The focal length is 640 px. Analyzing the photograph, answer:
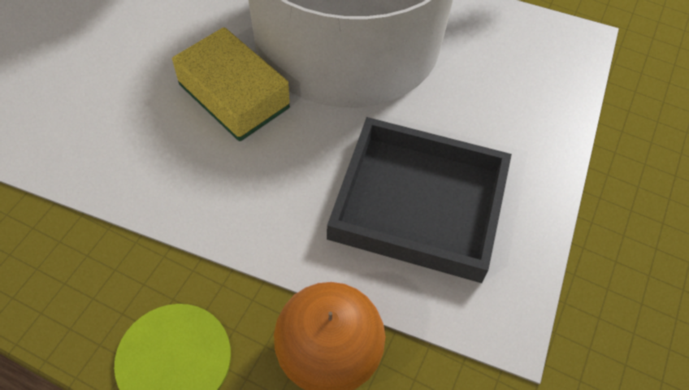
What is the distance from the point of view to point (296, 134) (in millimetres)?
602

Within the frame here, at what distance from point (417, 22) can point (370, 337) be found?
0.272 m

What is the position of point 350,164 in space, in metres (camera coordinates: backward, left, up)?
(-0.556, -0.005, 0.026)

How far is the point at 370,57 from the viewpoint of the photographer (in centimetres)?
56.3

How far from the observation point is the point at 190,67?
1.942 ft

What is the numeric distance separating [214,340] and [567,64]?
0.443m

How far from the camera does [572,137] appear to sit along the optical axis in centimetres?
61.0

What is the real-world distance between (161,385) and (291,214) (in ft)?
0.569

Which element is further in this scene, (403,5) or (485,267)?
(403,5)

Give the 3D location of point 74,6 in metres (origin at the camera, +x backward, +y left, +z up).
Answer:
(-0.683, 0.287, 0.199)

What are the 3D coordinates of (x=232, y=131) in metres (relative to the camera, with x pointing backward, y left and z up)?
(-0.590, 0.102, 0.058)

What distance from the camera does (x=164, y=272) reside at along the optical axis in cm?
52.7

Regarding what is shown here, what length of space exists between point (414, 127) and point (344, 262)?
0.158 m

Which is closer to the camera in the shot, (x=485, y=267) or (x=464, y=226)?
(x=485, y=267)

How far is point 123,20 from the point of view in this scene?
674 millimetres

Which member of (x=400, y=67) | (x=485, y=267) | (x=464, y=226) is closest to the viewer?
(x=485, y=267)

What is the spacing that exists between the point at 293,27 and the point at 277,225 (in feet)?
0.557

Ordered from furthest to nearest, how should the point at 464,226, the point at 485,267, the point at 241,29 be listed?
the point at 241,29 → the point at 464,226 → the point at 485,267

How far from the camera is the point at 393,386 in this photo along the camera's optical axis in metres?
0.483

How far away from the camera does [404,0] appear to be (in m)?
0.698

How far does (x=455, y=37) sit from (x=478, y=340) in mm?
328

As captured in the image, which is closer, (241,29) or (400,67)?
(400,67)

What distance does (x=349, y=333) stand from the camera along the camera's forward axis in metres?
0.430
